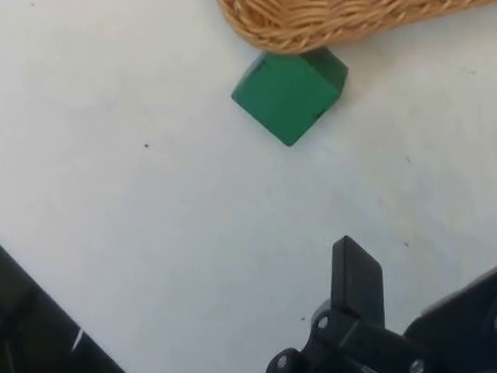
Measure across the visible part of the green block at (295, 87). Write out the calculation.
Actual size ≈ 4.8 cm
Opposite edges: (260, 57), (323, 111)
Size in the image = √((323 - 260)² + (111 - 57)²) = 83 px
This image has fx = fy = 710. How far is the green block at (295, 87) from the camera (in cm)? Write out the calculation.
Distance from the camera = focal length · actual size / size in the image = 710 · 4.8 / 83 = 41.1 cm
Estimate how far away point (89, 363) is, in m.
1.160
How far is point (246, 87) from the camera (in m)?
0.432
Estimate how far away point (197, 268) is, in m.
0.572
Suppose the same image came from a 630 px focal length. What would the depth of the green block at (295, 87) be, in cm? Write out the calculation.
Distance from the camera = focal length · actual size / size in the image = 630 · 4.8 / 83 = 36.4 cm
